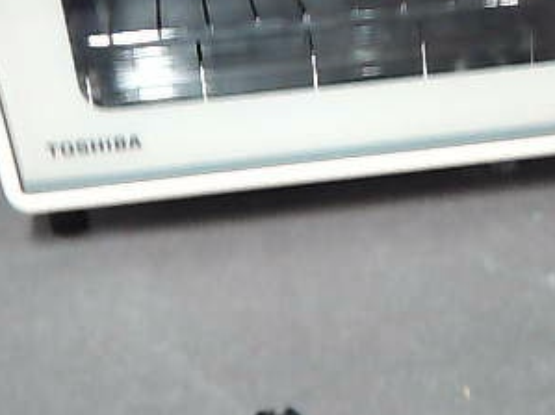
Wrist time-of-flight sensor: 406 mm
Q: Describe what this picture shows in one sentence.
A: The picture shows the lower front of a white Toshiba toaster oven with a dark glass window, standing on a grey surface.
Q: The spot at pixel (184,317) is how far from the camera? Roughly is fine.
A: 354 millimetres
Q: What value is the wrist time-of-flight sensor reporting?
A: The wrist time-of-flight sensor reports 406 mm.
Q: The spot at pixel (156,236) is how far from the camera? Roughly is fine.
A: 414 millimetres
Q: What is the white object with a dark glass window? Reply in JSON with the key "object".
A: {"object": "toaster oven"}
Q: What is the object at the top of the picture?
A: It is a white Toshiba toaster oven.
